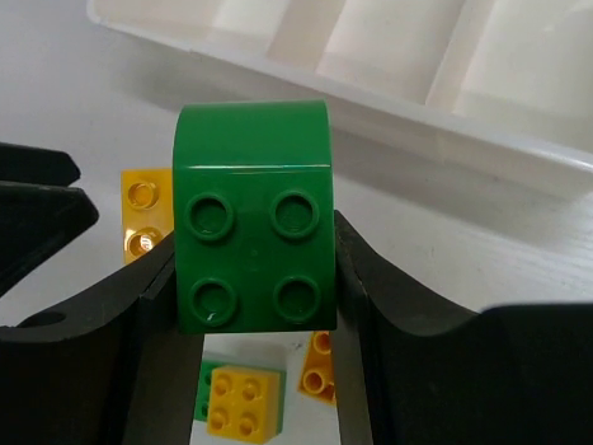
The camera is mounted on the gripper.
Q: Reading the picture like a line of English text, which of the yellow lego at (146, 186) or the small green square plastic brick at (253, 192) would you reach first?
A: the yellow lego
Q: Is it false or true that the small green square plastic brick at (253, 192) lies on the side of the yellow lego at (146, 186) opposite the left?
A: true
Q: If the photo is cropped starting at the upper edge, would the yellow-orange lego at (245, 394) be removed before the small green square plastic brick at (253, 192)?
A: no
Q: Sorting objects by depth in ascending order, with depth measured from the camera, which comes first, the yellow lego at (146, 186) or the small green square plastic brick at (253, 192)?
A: the small green square plastic brick
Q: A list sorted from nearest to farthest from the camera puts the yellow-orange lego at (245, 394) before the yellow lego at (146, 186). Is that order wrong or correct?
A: wrong
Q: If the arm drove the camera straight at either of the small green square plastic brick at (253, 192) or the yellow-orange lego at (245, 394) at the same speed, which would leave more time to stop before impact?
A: the yellow-orange lego
